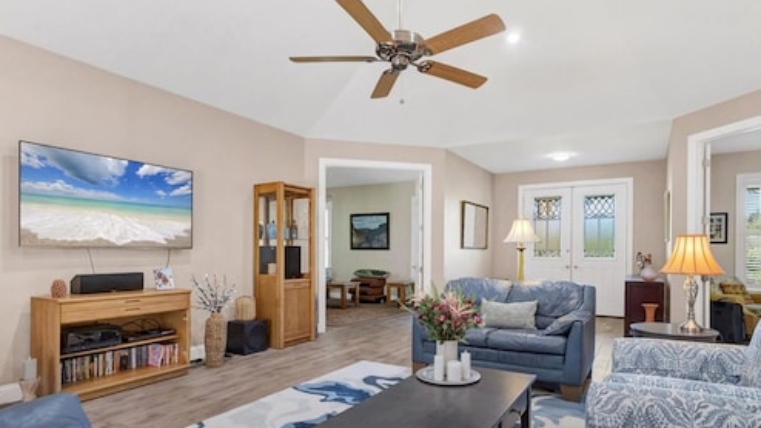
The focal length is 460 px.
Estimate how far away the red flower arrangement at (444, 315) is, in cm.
247.9
